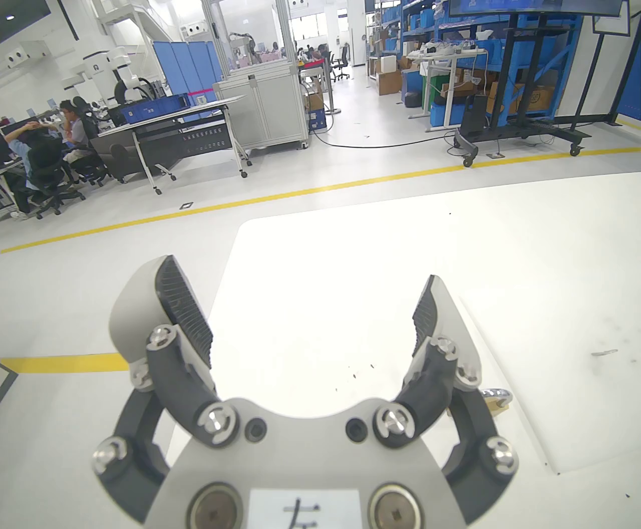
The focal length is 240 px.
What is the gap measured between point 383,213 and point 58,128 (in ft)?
15.916

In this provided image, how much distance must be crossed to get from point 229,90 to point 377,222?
10.191 ft

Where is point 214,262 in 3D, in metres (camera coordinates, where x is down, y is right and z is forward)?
(-0.014, -0.660, 1.618)

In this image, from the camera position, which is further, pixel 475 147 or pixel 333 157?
pixel 333 157

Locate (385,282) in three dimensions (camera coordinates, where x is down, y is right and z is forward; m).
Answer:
(0.027, 0.109, 0.354)

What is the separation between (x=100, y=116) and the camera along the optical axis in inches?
116.24

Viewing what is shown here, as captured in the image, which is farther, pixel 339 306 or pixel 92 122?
pixel 92 122

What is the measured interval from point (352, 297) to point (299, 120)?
10.473 ft

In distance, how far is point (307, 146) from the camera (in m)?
3.097

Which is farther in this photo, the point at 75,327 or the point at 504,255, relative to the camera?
the point at 75,327

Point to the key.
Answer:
(604,352)

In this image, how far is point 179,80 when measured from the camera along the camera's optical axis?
486.2 cm

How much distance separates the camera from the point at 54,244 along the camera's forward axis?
7.316 ft

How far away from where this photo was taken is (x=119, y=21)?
13.648ft

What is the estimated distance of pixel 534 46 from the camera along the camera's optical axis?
1.715 meters

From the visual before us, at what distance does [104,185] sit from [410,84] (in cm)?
520.9

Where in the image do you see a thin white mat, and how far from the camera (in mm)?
(550, 311), 278 mm

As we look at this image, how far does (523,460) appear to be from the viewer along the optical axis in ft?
0.623

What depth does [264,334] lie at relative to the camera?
0.327m

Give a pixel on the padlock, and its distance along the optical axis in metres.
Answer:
[496,399], 0.195 metres
